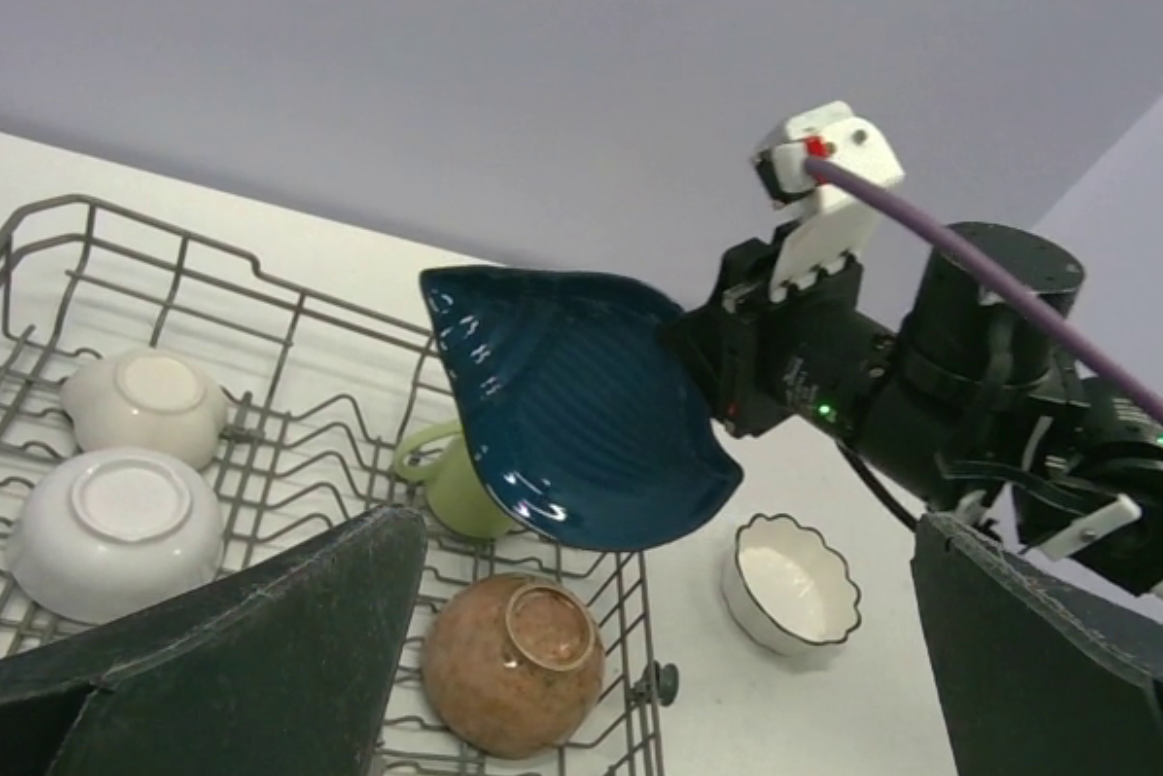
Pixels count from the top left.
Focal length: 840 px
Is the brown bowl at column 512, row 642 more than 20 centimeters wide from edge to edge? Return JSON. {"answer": false}
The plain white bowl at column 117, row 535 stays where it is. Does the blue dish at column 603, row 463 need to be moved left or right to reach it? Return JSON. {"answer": "left"}
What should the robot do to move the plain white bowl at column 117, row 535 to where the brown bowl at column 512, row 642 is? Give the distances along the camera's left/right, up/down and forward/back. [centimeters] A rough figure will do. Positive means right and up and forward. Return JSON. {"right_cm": 20, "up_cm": -8, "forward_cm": 8}
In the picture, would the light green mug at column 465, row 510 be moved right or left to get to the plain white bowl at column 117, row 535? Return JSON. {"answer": "left"}
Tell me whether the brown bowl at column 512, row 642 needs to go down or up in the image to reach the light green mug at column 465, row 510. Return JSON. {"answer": "up"}
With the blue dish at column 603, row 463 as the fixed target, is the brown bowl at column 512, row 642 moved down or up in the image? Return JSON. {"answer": "up"}
